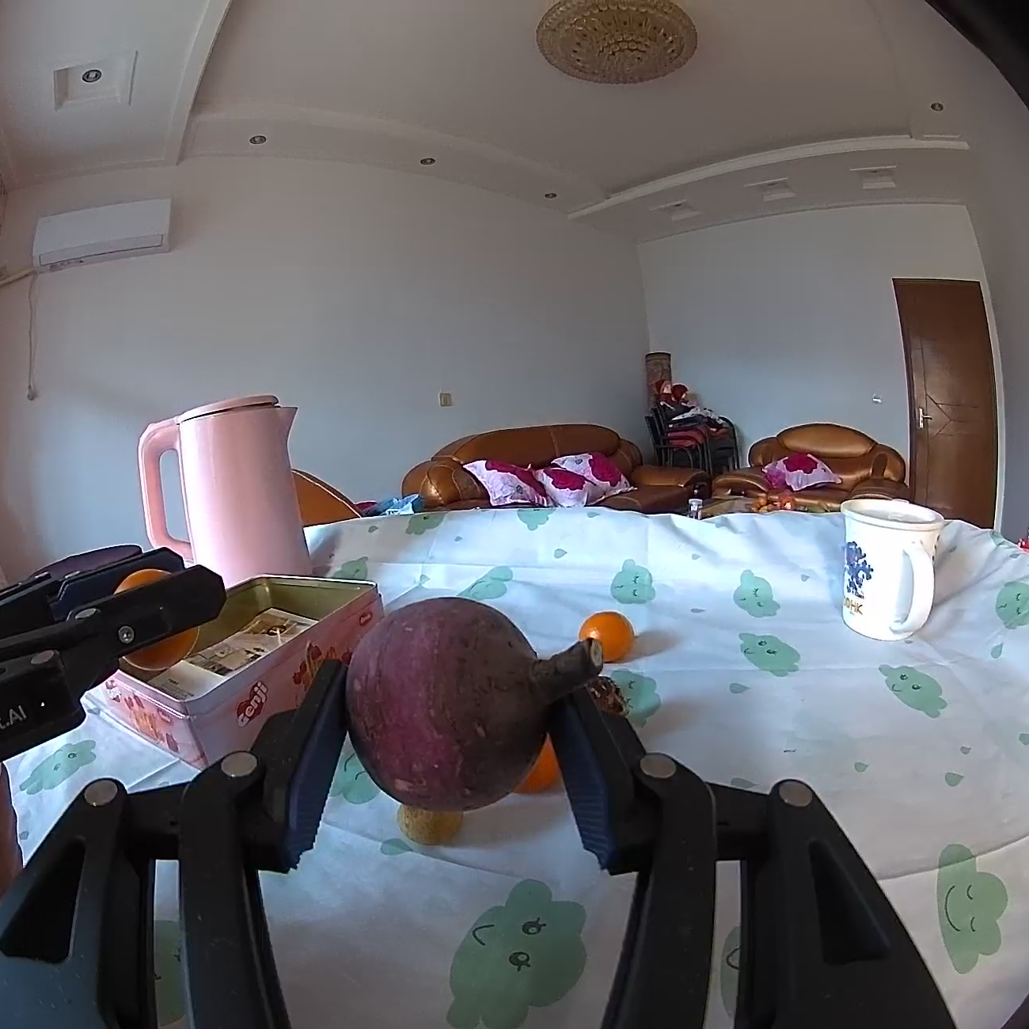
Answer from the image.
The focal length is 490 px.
Q1. What's the as-the-crow-flies distance from the dark wrinkled fruit @ (449, 694) to the larger orange @ (612, 630) in cm? Write numbers in words.
A1. twenty-five centimetres

Q2. Any idea how wide the dark wrinkled fruit @ (449, 694) is in cm? Write numbers in words.
A2. four centimetres

Q3. Find the depth of the pink kettle. [cm] Write numbers in words.
A3. forty-seven centimetres

